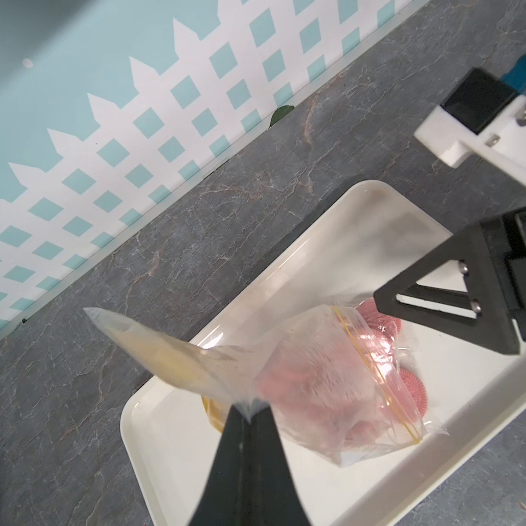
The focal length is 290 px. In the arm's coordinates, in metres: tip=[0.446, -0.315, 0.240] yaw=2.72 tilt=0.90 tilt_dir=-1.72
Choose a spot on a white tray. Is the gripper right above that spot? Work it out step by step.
White tray: pixel (374, 232)
Where the gripper would land: (322, 396)
Offset right in the picture ≈ 0.071 m
Offset up in the picture ≈ 0.154 m
Picture right, in the arm's axes = (cos(yaw), sin(yaw)) = (cos(2.72), sin(2.72)) = (-0.912, 0.409)
Picture up, in the arm's axes = (-sin(yaw), cos(yaw)) = (-0.409, -0.912)
Move = offset right × picture right + offset up × picture up = 0.071 × (-0.912, 0.409) + 0.154 × (-0.409, -0.912) = (-0.128, -0.111) m
Target = tip + move = (0.446, -0.315) + (-0.128, -0.111) = (0.318, -0.426) m
Length of the move = √((-0.128)² + (-0.111)²) = 0.169 m
Lined up (within 0.02 m)? 0.169 ≥ 0.02, so no
